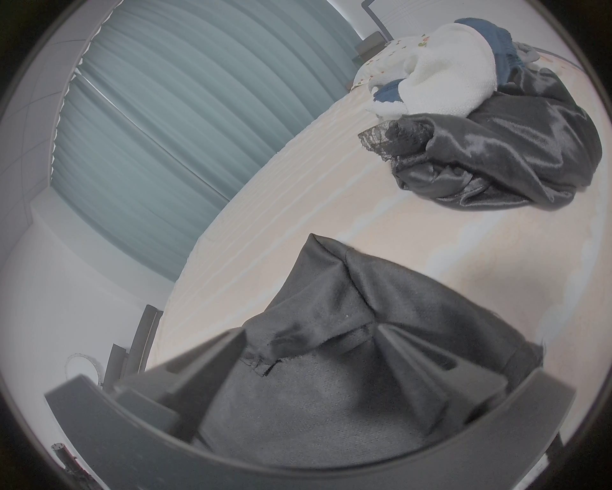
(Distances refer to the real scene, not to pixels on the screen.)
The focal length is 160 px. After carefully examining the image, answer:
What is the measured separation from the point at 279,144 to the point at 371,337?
1.38 m

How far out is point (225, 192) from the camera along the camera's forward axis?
4.394 ft

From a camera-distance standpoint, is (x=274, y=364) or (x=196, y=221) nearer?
(x=274, y=364)

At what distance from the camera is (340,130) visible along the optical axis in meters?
0.36

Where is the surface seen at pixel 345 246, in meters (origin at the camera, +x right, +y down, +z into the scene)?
(0.036, 0.001, 0.144)

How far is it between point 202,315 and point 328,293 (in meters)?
0.32

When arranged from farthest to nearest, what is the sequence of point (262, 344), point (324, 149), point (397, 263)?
1. point (324, 149)
2. point (262, 344)
3. point (397, 263)

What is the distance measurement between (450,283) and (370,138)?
0.11 metres

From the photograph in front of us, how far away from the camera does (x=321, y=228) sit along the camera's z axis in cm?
19.5

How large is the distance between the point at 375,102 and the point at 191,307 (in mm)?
591

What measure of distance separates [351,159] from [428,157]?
163 mm

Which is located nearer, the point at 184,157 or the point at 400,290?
the point at 400,290

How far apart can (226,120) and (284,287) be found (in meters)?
1.37

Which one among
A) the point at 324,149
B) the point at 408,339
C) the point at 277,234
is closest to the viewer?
the point at 408,339

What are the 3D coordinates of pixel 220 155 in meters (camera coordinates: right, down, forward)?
(-0.681, -0.713, 1.133)

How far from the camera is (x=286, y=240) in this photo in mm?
234

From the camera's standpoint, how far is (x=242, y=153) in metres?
1.16

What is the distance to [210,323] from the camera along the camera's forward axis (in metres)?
0.26

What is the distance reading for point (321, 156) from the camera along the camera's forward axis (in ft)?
1.12

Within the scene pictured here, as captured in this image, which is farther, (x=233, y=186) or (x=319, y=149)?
(x=233, y=186)

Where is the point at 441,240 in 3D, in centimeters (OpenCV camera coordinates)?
(9.4, -0.3, 9.5)

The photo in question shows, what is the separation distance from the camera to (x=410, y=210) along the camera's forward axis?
0.409 feet

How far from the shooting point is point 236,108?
3.043 ft
